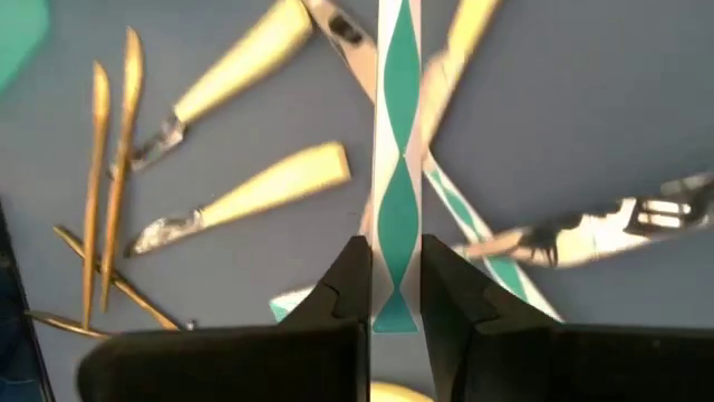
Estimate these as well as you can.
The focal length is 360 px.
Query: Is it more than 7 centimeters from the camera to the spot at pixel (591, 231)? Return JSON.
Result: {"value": true}
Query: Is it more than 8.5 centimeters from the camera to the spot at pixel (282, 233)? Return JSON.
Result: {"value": true}
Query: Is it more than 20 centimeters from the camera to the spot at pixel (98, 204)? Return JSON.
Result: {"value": true}
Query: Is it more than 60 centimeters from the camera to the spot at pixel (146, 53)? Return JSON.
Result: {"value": false}
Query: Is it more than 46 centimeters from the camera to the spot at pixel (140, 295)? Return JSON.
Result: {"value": false}
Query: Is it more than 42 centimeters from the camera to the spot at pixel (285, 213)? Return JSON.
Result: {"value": false}
